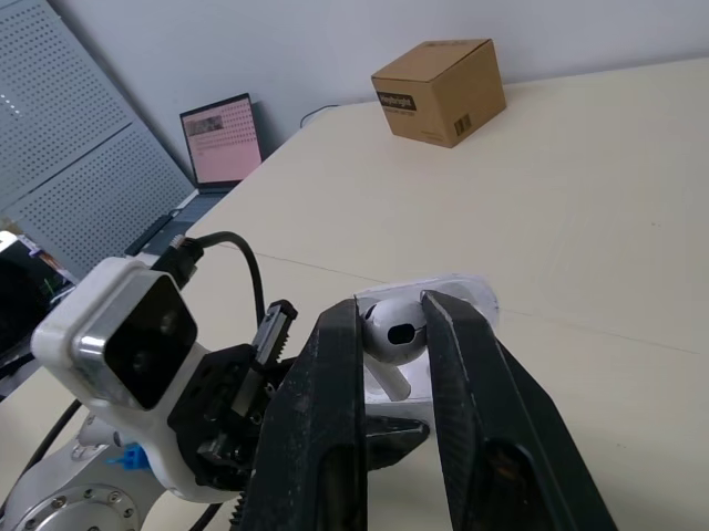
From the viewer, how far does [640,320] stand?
11.49 inches

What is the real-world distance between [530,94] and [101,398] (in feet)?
1.999

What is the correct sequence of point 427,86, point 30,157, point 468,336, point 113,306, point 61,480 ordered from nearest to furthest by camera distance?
point 468,336, point 113,306, point 61,480, point 427,86, point 30,157

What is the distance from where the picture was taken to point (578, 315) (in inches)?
12.34

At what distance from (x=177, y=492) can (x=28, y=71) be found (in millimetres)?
1515

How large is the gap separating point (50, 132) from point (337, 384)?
1.581m

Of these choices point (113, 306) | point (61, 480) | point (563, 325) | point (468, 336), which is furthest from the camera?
point (563, 325)

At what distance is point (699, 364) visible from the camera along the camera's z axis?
10.14 inches

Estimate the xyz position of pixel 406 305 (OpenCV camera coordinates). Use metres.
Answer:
(0.011, 0.009, 0.098)

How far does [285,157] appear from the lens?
0.784 metres

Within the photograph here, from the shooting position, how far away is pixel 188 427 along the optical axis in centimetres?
17.5

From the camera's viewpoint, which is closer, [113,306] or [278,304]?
[113,306]

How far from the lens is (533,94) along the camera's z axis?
579 millimetres

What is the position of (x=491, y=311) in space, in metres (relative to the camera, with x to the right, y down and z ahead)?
(0.036, 0.013, 0.116)

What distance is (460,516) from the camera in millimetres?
67

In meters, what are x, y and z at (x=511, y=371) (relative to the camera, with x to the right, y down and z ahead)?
(0.025, 0.017, 0.069)

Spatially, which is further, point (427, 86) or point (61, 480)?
point (427, 86)

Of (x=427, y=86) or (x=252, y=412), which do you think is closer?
(x=252, y=412)

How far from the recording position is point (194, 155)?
1192 millimetres

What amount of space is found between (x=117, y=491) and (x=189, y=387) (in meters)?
0.089

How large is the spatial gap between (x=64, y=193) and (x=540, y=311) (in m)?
1.472

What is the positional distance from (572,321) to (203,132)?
107.6 cm

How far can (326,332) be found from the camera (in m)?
0.080
